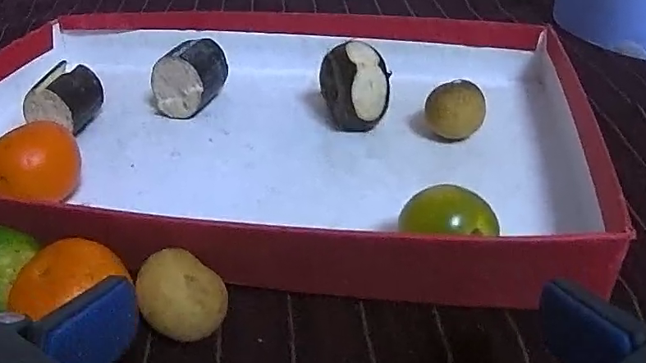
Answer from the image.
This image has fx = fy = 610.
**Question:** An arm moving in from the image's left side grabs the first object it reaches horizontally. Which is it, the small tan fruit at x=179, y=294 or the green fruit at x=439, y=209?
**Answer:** the small tan fruit

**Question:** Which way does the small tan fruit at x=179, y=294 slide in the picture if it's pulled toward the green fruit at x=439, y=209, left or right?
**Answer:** right

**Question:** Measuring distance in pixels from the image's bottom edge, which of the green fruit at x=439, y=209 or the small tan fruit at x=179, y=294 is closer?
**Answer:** the small tan fruit

